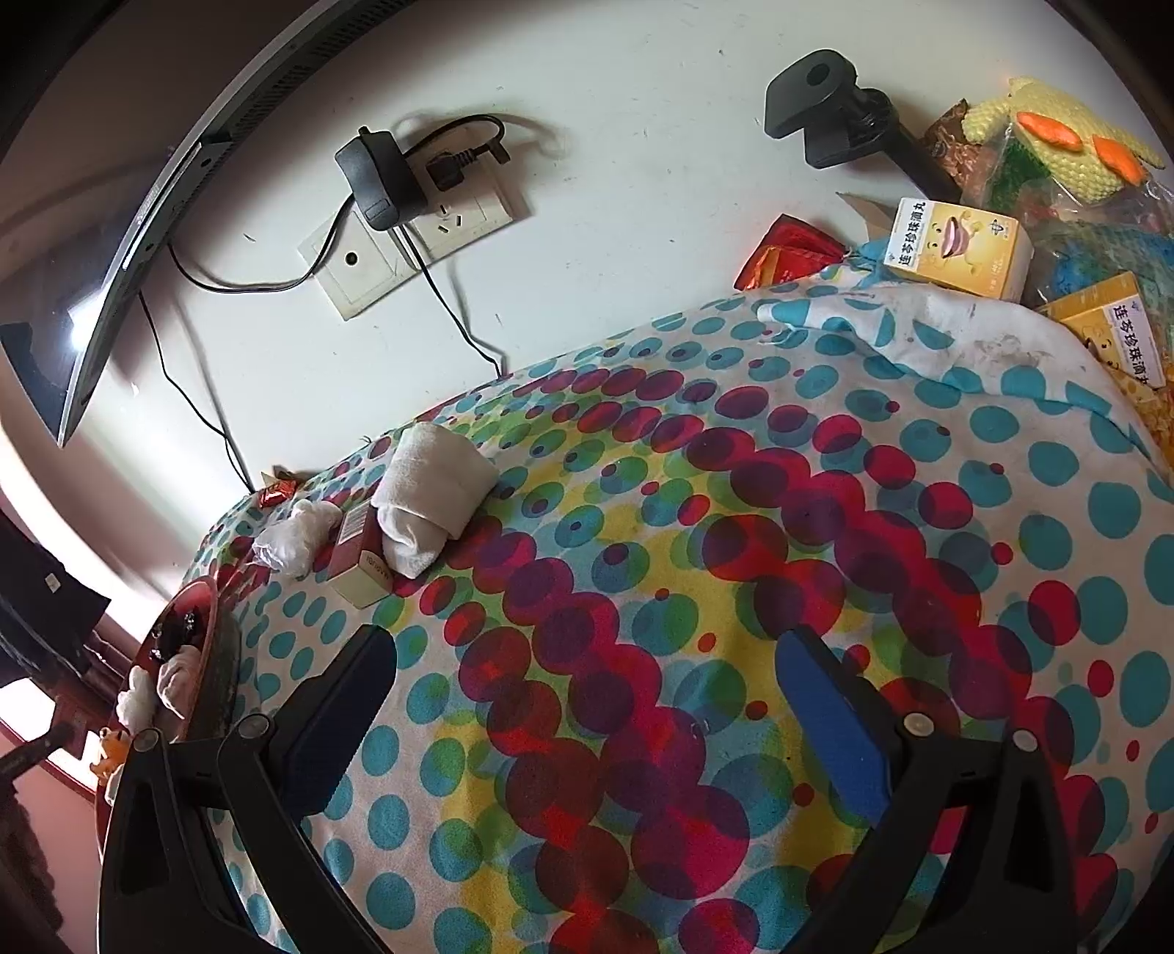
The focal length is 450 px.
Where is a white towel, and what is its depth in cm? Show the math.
Location: (438, 478)
Edges: (384, 555), (464, 436)
Apparent size = sqrt((464 - 384)^2 + (555 - 436)^2) = 143 px
Real size: about 7.6 cm
Distance from the camera = focal length * real size / apparent size = 450 * 7.6 / 143 = 23.9 cm
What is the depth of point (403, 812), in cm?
13.3
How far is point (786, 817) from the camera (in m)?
0.088
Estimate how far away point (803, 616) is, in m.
0.127
